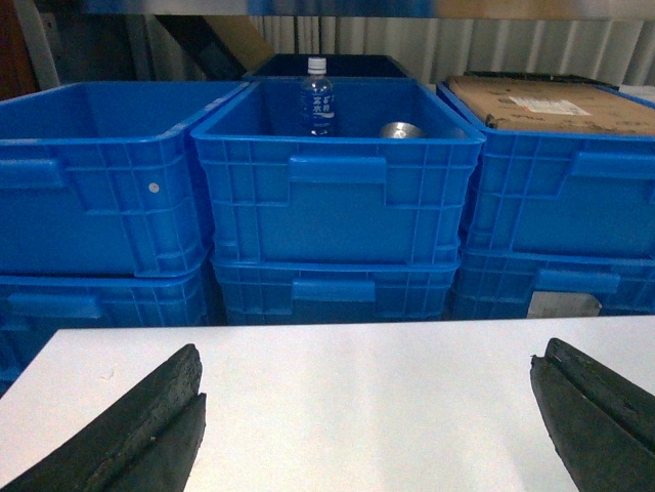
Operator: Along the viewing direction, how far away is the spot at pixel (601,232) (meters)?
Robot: 0.525 meters
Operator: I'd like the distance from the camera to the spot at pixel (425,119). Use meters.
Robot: 0.678 meters
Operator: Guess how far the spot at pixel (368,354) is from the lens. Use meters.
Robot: 0.456 meters
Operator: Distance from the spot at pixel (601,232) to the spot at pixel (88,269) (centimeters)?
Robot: 62.6 centimeters
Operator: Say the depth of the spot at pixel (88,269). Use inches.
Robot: 18.9 inches
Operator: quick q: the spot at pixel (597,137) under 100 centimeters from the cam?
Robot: Yes
